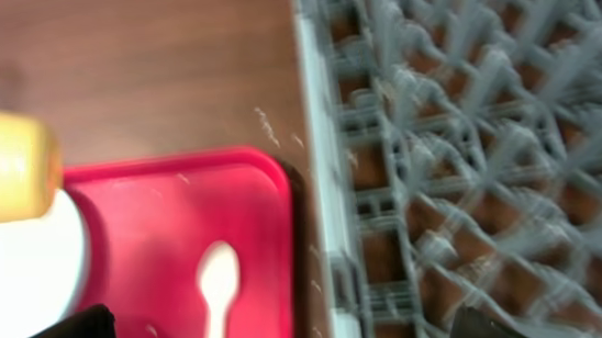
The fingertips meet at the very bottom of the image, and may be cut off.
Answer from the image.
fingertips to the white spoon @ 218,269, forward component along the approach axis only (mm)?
Looks like 179 millimetres.
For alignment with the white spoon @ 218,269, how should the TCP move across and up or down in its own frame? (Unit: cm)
Go 5.6 centimetres to the left and 11.6 centimetres down.
